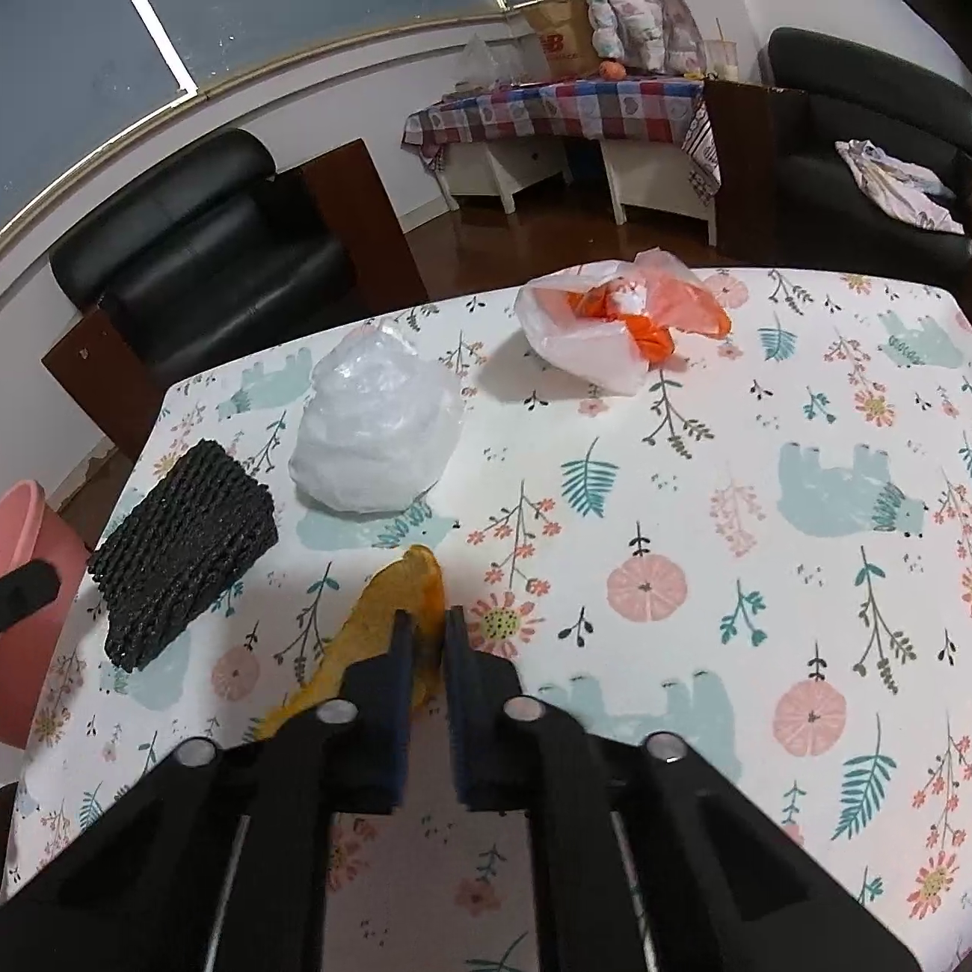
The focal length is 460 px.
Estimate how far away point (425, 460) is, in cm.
14.5
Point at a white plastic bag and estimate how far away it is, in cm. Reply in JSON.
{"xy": [380, 427], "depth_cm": 13.0}
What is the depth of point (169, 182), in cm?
100.8
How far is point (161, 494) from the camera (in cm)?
19.4
